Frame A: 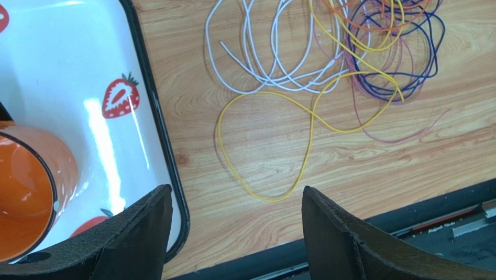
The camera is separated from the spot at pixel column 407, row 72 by 389 mm.
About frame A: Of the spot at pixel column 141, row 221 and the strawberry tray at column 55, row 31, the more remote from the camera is the strawberry tray at column 55, row 31.
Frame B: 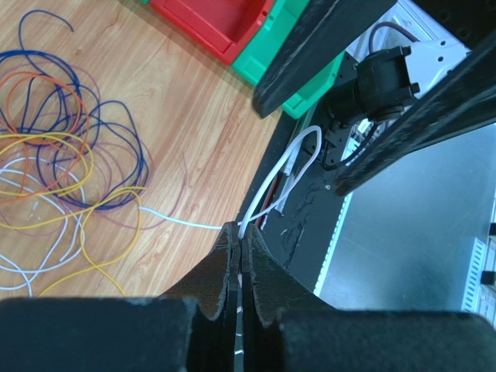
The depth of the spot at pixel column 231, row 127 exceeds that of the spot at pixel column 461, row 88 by 402 mm.
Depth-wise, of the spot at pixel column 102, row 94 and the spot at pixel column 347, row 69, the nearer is the spot at pixel column 102, row 94.
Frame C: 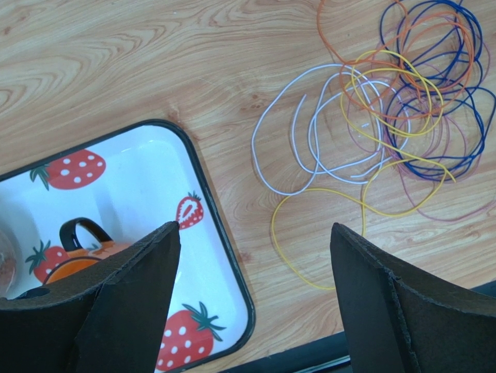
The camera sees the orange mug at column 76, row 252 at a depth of 302 mm.
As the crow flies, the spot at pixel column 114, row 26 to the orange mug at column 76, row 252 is 247 mm.
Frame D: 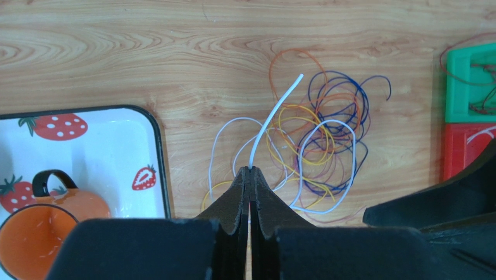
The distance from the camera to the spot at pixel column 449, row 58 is 420 mm.
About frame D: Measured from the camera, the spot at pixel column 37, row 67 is 343 mm away.
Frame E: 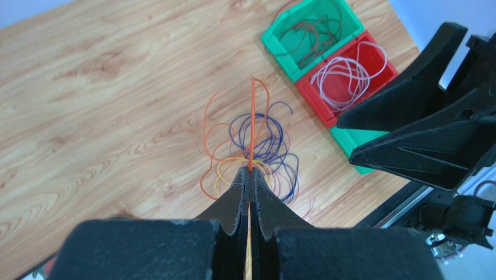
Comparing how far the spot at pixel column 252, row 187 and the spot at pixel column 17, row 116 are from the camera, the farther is the spot at pixel column 17, row 116.
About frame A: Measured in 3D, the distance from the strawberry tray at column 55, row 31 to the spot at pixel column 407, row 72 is 357 mm.
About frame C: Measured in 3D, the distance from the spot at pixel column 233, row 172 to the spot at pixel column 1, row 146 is 264 mm.
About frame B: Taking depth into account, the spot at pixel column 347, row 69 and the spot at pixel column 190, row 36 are 287 mm apart.
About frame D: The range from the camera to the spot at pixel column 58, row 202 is 284 mm.
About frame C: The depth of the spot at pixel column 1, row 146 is 381 mm.
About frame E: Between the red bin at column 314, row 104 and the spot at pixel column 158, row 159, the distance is 338 mm.
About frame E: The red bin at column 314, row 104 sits 530 mm from the camera.
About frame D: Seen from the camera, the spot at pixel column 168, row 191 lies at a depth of 377 mm.
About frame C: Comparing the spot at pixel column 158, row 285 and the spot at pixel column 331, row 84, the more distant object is the spot at pixel column 331, row 84.
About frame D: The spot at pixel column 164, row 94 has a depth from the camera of 372 mm.
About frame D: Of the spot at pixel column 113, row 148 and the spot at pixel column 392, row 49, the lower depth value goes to the spot at pixel column 113, row 148.
